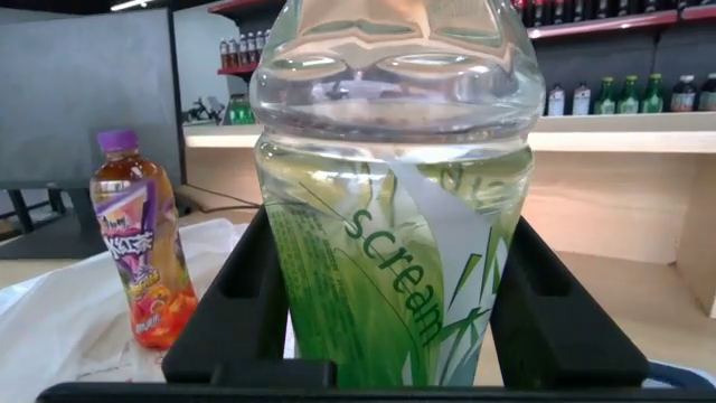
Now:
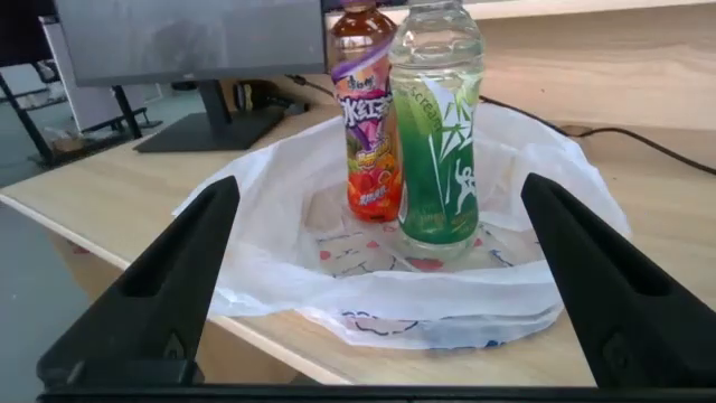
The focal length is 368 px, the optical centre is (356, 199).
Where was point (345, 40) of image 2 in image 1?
[101, 185]
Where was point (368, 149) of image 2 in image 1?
[134, 281]
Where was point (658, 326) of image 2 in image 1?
on the gripper
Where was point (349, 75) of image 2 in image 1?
[103, 215]
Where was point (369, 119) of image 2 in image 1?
[130, 253]
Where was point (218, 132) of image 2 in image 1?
[86, 240]
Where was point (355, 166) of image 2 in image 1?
[130, 295]
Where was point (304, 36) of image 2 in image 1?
[165, 155]
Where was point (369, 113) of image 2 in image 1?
[128, 249]
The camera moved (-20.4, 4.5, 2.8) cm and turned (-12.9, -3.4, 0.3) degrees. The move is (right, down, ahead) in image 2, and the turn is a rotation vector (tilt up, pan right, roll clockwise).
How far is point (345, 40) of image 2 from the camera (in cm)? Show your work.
In image 1: (101, 185)
Lens distortion: small
With the camera's turn undone = (101, 185) rotated by (12.9, 3.4, -0.3) degrees = (124, 103)
Disparity in x = 124 - 345 = -221 px
Pixels from centre = 124 - 356 = -232 px
Depth = (focal length × move right - pixels from centre × move ahead) / disparity = (368 × (-20.4) - (-232) × 2.8) / (-221) = (-7507.2 - (-649.6)) / (-221) = -6857.6 / (-221) = 31.0 cm
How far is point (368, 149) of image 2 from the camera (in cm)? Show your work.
In image 1: (134, 281)
Lens distortion: small
With the camera's turn undone = (134, 281) rotated by (12.9, 3.4, -0.3) degrees = (168, 197)
Disparity in x = 168 - 368 = -200 px
Pixels from centre = 168 - 356 = -188 px
Depth = (focal length × move right - pixels from centre × move ahead) / disparity = (368 × (-20.4) - (-188) × 2.8) / (-200) = (-7507.2 - (-526.4)) / (-200) = -6980.8 / (-200) = 34.9 cm
